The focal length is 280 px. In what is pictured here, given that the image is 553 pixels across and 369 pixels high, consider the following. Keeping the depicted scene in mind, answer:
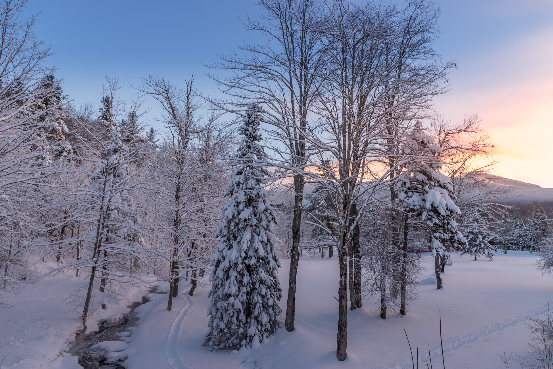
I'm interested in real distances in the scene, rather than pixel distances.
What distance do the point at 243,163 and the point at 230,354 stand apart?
23.7 feet

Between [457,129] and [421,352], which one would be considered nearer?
[421,352]

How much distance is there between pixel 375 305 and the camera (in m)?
14.2

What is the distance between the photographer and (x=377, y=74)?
7570 millimetres

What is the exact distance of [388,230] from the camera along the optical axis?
13.9 meters

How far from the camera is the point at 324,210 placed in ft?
73.2

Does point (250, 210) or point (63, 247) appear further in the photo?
point (63, 247)

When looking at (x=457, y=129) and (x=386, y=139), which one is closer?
(x=386, y=139)

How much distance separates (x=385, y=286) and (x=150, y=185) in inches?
509

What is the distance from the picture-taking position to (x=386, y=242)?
12.8 metres

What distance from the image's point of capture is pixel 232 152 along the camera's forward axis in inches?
764

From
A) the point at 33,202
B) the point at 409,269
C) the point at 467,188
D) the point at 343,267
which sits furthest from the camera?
the point at 467,188

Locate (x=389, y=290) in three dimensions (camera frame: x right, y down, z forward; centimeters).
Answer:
(618, 584, 1514)

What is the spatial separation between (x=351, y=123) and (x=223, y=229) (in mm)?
6660

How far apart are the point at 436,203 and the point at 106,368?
46.9 feet

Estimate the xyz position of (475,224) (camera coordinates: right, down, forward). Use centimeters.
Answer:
(1292, 259, 1792)

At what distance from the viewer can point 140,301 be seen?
59.5 ft

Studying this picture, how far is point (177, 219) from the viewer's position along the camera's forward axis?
15391 mm

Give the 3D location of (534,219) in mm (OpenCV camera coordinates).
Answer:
(43957, 6002, 47094)

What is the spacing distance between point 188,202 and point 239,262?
7.94m

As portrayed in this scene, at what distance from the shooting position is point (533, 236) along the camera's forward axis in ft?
151

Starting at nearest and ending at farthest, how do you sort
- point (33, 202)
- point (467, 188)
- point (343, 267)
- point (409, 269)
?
point (343, 267), point (33, 202), point (409, 269), point (467, 188)

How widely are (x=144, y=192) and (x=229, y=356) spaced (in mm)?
18999
